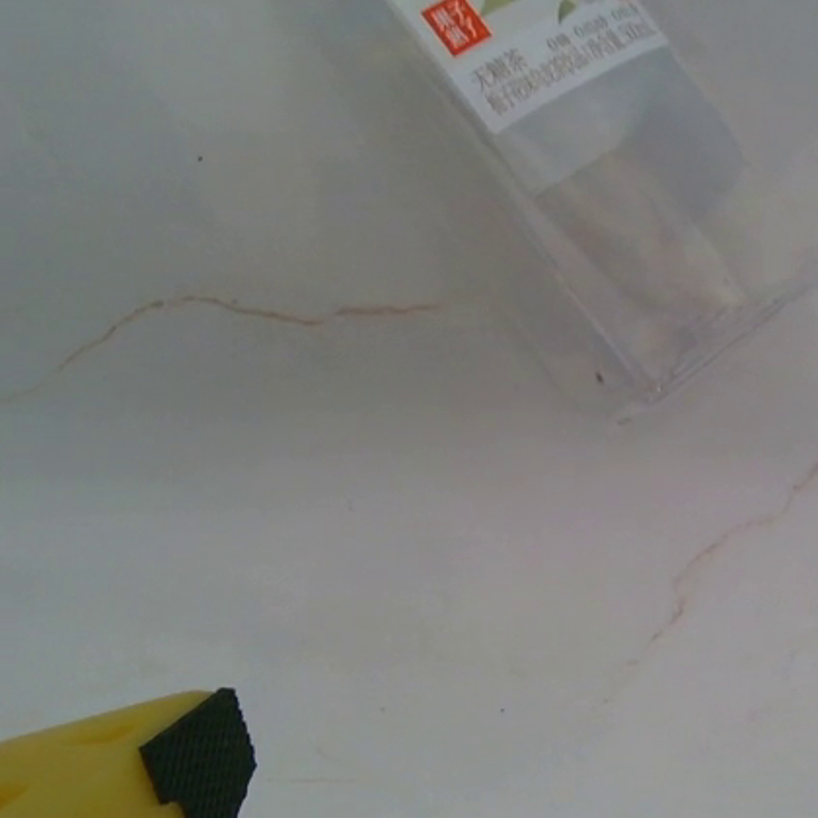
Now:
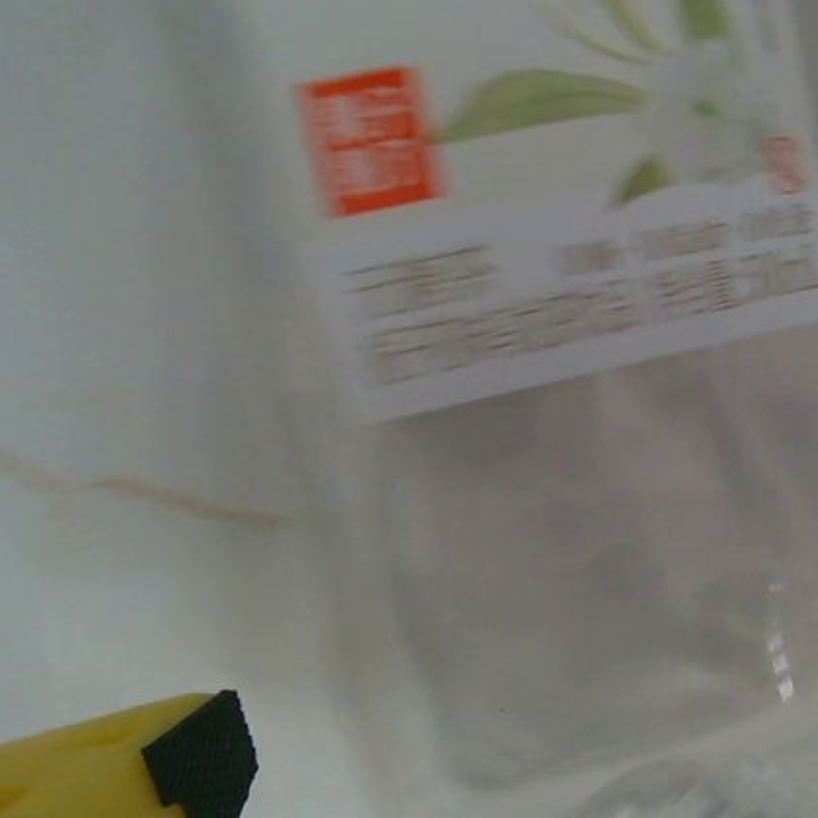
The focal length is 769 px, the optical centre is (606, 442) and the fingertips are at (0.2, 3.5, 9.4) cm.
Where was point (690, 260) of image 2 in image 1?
[598, 33]
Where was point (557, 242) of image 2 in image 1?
[544, 40]
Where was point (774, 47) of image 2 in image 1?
out of view
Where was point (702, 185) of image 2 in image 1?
[589, 5]
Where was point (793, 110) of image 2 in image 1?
out of view
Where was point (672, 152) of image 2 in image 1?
out of view
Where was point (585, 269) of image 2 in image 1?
[560, 45]
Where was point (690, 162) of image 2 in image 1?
out of view
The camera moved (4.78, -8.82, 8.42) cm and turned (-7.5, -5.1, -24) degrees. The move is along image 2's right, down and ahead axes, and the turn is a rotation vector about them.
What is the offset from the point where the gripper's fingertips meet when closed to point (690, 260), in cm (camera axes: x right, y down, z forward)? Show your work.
In image 1: (598, 33)
Lens distortion: small
With the camera's turn undone = (598, 33) rotated by (7.5, 5.1, 24) degrees = (873, -59)
Parallax in y = -59 - 260 = -319 px
Pixels from centre = -59 - 442 = -501 px
Depth = (focal length * move down - pixels from centre * move ahead) / parallax = (769 * (-8.82) - (-501) * 8.42) / (-319) = (-6782.58 - (-4218.42)) / (-319) = -2564.16 / (-319) = 8.0 cm
Right of the camera = (x - centre x) * depth / focal length = (690 - 606) * 8.0 / 769 = 0.9 cm
Down from the camera = (y - centre y) * depth / focal length = (260 - 442) * 8.0 / 769 = -1.9 cm
From the fingertips = (right, down, depth) - fingertips = (0.9, -1.9, 8.0) - (0.2, 3.5, 9.4) = (0.7, -5.4, -1.4) cm
Between the fingers? no
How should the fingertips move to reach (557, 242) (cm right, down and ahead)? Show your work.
In image 1: (544, 40)
Lens distortion: small
With the camera's turn undone = (544, 40) rotated by (7.5, 5.1, 24) degrees = (814, -74)
Parallax in y = -74 - 242 = -316 px
Pixels from centre = -74 - 442 = -516 px
Depth = (focal length * move down - pixels from centre * move ahead) / parallax = (769 * (-8.82) - (-516) * 8.42) / (-316) = (-6782.58 - (-4344.72)) / (-316) = -2437.86 / (-316) = 7.7 cm
Right of the camera = (x - centre x) * depth / focal length = (557 - 606) * 7.7 / 769 = -0.5 cm
Down from the camera = (y - centre y) * depth / focal length = (242 - 442) * 7.7 / 769 = -2.0 cm
From the fingertips = (right, down, depth) - fingertips = (-0.5, -2.0, 7.7) - (0.2, 3.5, 9.4) = (-0.7, -5.5, -1.7) cm
Between the fingers? no
